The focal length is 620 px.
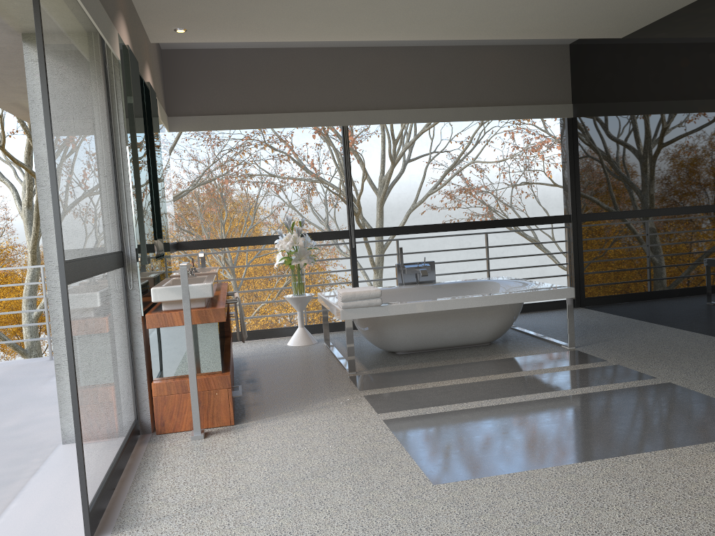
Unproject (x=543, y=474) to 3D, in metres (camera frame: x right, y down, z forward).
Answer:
(0.81, 0.93, 2.71)

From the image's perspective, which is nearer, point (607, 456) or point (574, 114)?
point (607, 456)

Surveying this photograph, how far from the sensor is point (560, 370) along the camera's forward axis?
4.42 m

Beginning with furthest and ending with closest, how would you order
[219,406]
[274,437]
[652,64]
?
[652,64] → [219,406] → [274,437]

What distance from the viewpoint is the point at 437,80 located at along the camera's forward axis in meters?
6.71

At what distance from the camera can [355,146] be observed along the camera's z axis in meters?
15.8

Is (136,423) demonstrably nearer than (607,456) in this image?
No

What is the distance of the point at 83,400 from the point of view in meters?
3.60

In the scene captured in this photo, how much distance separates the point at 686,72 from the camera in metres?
5.26

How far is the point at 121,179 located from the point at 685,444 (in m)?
3.25

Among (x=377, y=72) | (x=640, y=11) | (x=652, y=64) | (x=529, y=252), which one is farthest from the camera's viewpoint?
(x=529, y=252)

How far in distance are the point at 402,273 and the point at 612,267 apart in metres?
2.26

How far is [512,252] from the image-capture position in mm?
8766

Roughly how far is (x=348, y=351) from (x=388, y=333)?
1.70 ft

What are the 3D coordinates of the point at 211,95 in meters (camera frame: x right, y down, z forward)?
(-1.48, -1.68, 6.26)

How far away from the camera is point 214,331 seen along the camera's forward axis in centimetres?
369

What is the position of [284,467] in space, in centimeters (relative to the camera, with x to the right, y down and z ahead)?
(-35, 99, 298)

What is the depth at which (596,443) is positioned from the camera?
3.02 meters

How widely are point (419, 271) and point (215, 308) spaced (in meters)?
2.79

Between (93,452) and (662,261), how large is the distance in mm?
4991

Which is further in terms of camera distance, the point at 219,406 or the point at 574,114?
the point at 574,114

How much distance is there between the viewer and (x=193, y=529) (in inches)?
95.3

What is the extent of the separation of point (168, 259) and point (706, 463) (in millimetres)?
4051
